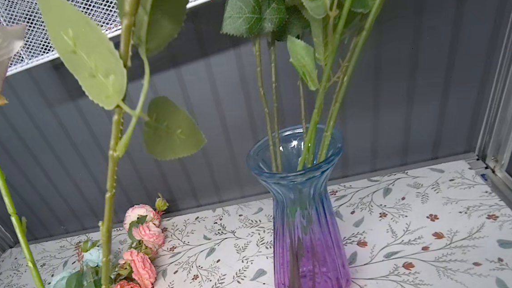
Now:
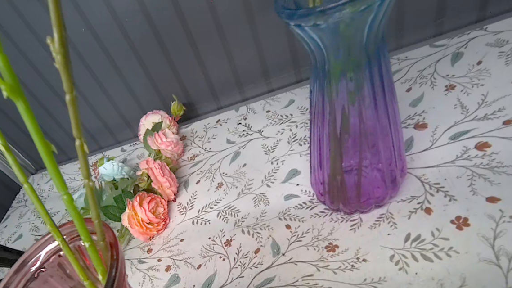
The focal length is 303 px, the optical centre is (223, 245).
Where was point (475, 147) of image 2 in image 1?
[403, 266]
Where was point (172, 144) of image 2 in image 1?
[155, 236]
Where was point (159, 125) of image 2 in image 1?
[144, 218]
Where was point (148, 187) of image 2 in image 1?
[129, 276]
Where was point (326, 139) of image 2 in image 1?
[286, 255]
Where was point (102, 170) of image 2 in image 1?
[88, 255]
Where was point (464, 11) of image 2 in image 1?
[391, 157]
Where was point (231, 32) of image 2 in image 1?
[213, 150]
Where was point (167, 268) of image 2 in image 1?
out of view
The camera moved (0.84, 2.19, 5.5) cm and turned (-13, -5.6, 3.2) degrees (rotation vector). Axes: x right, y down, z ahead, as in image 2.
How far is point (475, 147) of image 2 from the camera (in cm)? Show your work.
Match in image 1: (403, 266)
Lens distortion: small, but non-square pixels can throw off triangulation
Estimated depth ≈ 35.1 cm
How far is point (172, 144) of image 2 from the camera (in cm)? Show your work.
Match in image 1: (155, 236)
Lens distortion: small, but non-square pixels can throw off triangulation
Estimated depth ≈ 55.0 cm
